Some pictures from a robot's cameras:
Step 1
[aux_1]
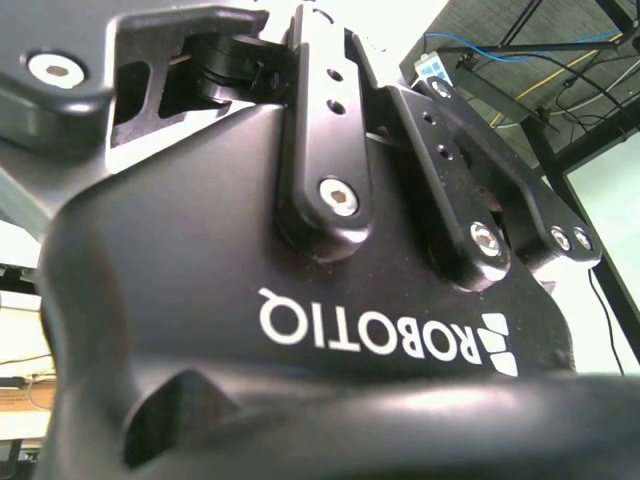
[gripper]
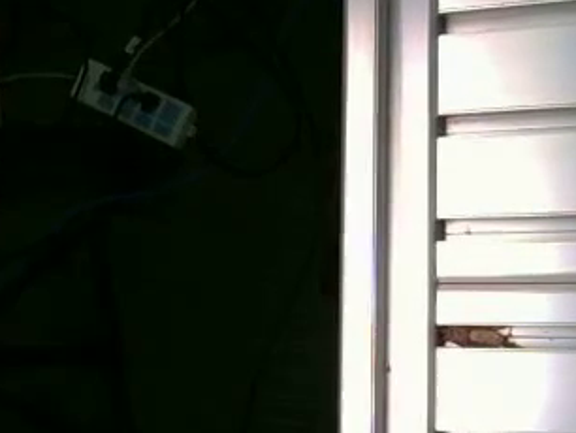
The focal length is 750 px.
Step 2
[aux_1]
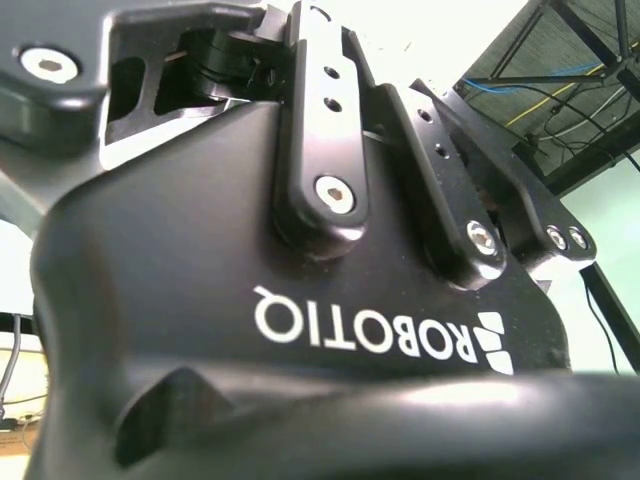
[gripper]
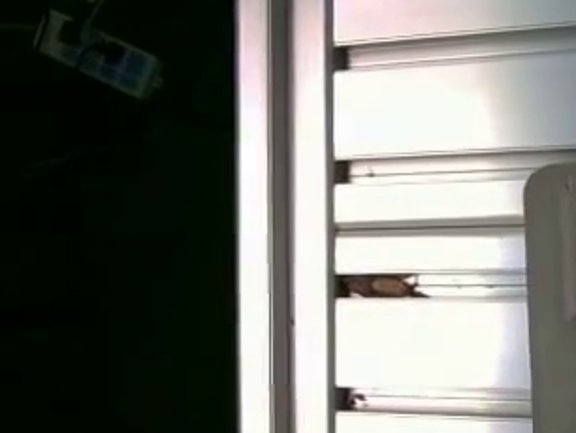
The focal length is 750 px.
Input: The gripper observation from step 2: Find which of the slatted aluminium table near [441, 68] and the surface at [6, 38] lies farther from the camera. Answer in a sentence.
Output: I'd go with the surface at [6, 38].
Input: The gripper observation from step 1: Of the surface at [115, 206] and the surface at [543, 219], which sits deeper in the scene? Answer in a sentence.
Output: The surface at [115, 206] is farther.
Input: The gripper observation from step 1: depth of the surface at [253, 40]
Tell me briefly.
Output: Close to 1.21 m.
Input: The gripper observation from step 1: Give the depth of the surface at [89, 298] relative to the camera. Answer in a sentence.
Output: I'd say 1.27 m.
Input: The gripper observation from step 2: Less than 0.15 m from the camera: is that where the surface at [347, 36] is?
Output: no
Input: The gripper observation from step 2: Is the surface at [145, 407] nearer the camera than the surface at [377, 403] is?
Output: no
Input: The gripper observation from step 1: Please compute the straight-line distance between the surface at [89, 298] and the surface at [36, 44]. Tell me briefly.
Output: approx 0.46 m
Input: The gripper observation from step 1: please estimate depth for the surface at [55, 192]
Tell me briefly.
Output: About 1.33 m.
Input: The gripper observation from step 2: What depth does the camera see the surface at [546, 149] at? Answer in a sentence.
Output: I'd say 0.23 m.
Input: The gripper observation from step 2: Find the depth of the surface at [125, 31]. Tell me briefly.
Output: Somewhere near 1.26 m.
